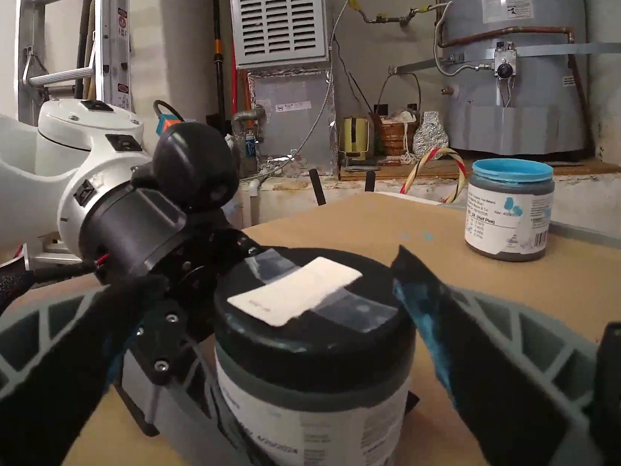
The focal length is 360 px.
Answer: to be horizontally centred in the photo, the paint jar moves left.
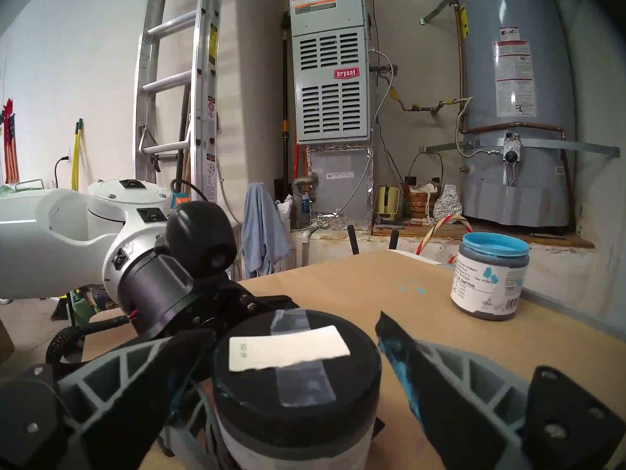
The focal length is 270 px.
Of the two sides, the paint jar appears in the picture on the right.
